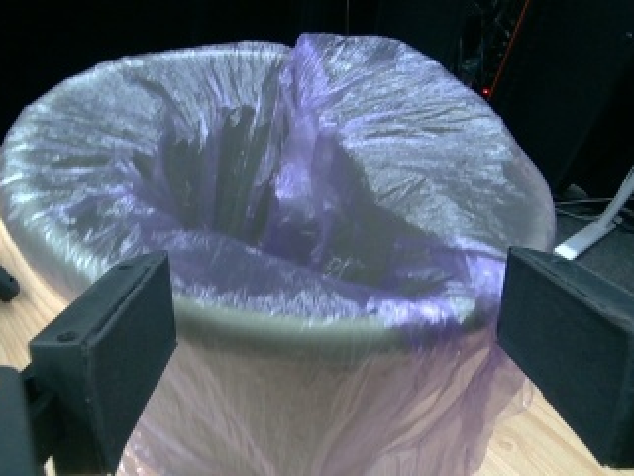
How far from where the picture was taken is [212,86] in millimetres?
244

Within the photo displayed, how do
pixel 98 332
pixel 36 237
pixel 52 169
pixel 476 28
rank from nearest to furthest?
1. pixel 98 332
2. pixel 36 237
3. pixel 52 169
4. pixel 476 28

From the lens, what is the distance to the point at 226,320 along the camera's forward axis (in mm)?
114

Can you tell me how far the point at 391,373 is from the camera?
120 mm

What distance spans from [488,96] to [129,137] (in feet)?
6.559

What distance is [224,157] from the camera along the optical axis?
0.248m

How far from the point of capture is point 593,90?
1.410 m

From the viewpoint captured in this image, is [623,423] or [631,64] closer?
[623,423]

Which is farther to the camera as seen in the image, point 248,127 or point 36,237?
point 248,127

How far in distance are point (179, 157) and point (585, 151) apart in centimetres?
170.4

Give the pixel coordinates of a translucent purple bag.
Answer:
[296,199]

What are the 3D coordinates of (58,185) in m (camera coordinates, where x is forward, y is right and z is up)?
(0.146, -0.090, 0.018)

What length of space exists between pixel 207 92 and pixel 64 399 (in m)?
0.211

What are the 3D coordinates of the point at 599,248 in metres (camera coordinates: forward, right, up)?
(1.668, 1.067, -0.041)

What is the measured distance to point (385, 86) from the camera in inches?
9.21

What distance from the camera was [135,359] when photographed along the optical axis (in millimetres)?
74

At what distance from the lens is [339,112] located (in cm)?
23.1

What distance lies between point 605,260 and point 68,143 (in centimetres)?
185.6
